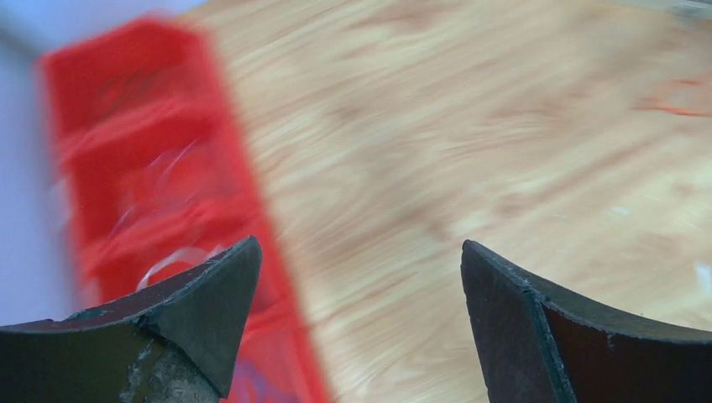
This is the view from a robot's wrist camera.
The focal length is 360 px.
Is the bin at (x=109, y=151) left or right of the gripper, and by how much?
A) 276 mm to the right B) 276 mm to the left
Answer:
B) 276 mm to the left
Distance the end effector must still advance to come level with the bin?
A) 211 mm B) 413 mm
Answer:
A) 211 mm
